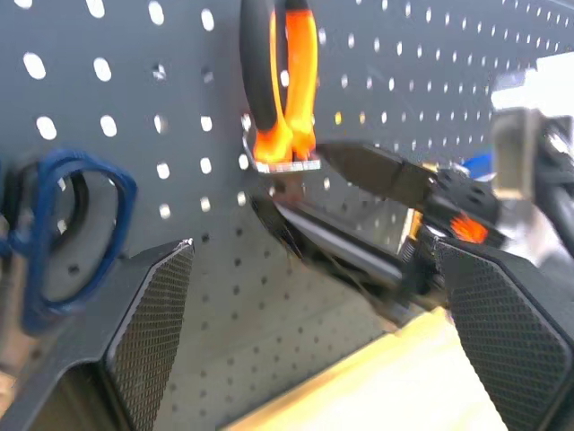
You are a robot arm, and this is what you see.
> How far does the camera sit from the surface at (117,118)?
approx. 15.3 centimeters
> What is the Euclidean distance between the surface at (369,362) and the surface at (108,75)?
approx. 36.5 centimeters
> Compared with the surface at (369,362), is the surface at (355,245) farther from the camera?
no
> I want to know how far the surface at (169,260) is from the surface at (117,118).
approx. 9.8 centimeters
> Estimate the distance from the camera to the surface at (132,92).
approx. 15.3 centimeters
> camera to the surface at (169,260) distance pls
approx. 8.4 centimeters
